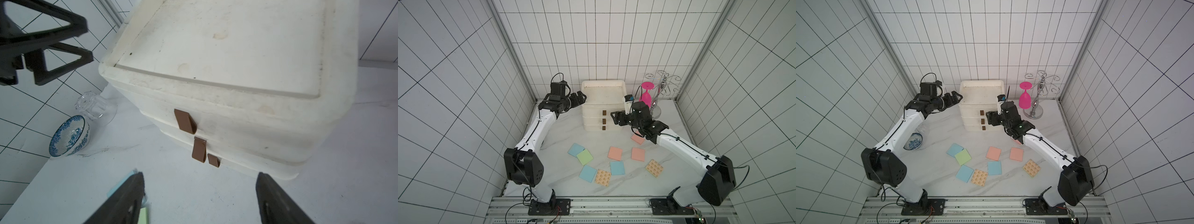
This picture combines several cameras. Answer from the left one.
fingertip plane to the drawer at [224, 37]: 12.7 centimeters
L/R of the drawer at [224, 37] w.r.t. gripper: right
